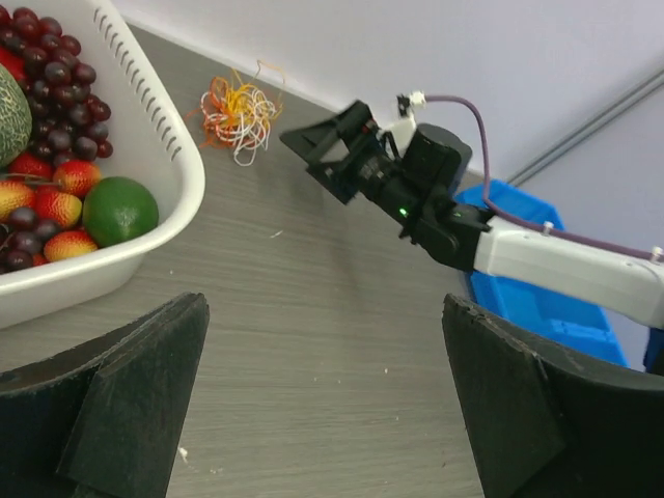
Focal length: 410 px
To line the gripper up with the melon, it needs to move 26.9 cm to the left.
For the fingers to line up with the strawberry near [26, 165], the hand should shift 28.9 cm to the left.
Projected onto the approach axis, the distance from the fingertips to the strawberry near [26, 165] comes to 23.1 cm.
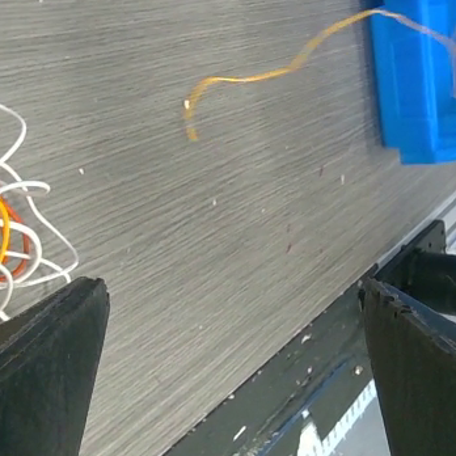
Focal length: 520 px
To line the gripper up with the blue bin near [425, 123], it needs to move 16.1 cm to the right.
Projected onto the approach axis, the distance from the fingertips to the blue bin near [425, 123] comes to 26.9 cm.
